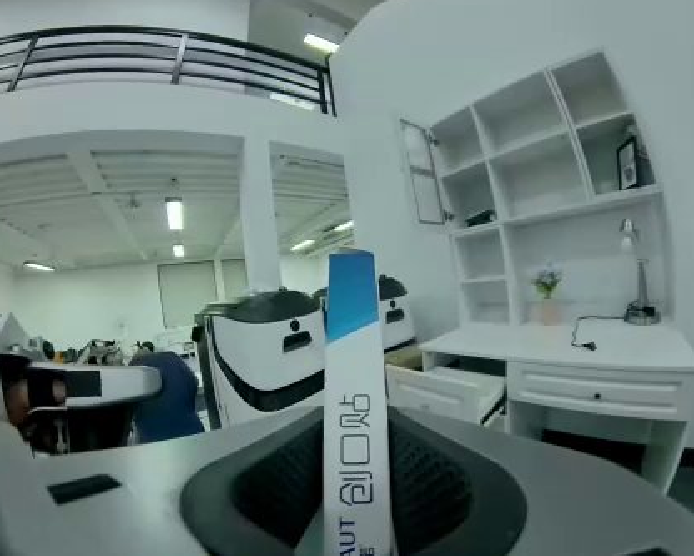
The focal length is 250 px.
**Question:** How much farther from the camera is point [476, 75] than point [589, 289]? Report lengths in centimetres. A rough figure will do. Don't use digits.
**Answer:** thirty centimetres

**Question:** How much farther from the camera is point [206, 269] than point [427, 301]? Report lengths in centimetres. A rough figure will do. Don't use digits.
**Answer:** three hundred twenty-three centimetres

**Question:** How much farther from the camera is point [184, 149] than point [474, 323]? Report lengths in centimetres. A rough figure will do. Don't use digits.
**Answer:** fifty centimetres

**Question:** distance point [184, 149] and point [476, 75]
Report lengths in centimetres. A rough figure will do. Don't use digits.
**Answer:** two hundred nineteen centimetres

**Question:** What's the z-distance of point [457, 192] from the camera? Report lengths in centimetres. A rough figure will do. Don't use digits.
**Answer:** one hundred thirty-four centimetres

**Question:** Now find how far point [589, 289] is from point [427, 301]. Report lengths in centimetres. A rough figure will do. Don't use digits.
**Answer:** ninety-nine centimetres

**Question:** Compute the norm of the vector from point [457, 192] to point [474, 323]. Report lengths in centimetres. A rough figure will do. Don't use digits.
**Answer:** seventy-four centimetres

